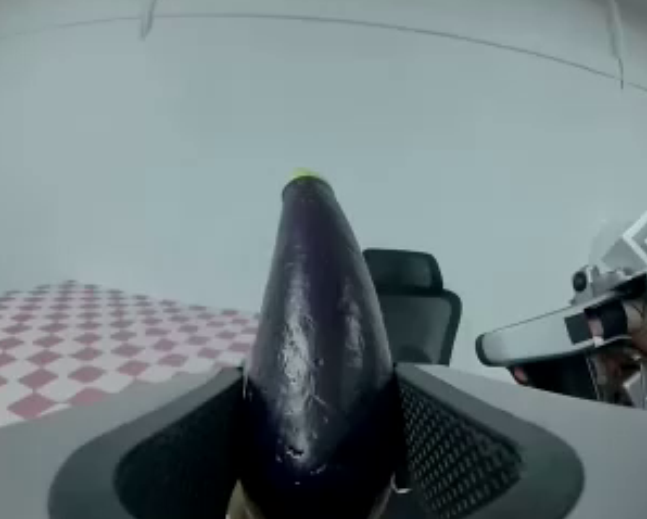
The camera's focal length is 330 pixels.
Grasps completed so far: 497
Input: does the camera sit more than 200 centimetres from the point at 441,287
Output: no
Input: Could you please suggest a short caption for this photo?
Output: Eggplant held in a gripper
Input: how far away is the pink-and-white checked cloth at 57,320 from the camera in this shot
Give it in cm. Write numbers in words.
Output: ninety-one centimetres
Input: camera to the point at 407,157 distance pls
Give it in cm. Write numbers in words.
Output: one hundred thirty-three centimetres
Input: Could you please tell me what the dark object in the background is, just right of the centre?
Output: It is a black office chair with a headrest.
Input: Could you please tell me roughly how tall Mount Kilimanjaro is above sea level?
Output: About 5,895 metres
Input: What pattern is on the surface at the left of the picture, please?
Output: Pink and white checks
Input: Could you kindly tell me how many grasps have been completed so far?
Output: So far, 497 grasps have been completed.
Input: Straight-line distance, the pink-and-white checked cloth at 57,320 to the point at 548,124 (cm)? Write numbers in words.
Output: two hundred sixteen centimetres
